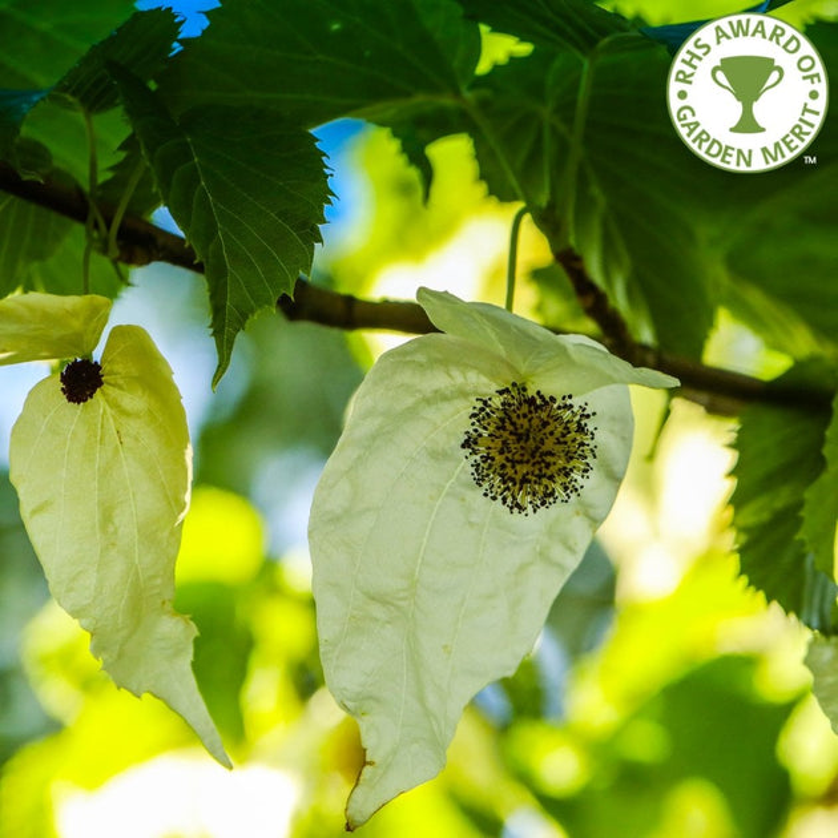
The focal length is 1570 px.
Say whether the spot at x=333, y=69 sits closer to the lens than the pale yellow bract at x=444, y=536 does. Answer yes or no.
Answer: No
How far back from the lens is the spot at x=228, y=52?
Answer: 41.6 centimeters
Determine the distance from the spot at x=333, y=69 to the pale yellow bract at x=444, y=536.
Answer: 14.1 centimeters
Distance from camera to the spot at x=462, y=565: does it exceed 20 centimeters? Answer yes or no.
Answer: Yes
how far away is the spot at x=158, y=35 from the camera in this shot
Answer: 38.9 centimeters
